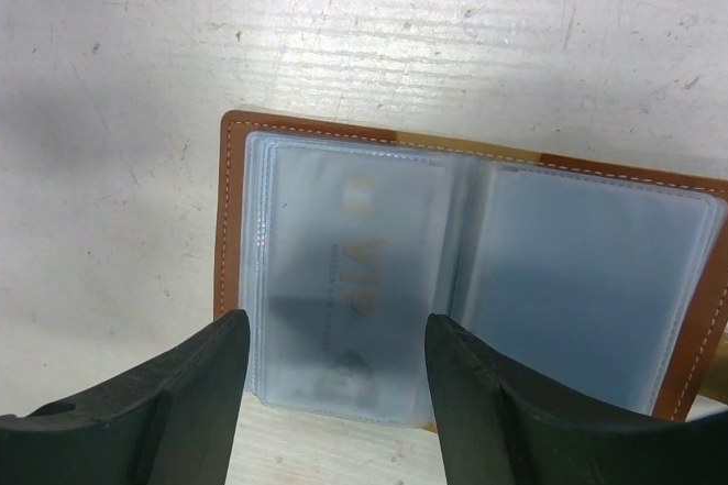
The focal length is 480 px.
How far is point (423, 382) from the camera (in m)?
0.160
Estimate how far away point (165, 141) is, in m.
0.171
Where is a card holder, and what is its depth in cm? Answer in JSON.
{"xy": [580, 255], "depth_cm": 13.7}
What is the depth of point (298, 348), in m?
0.167
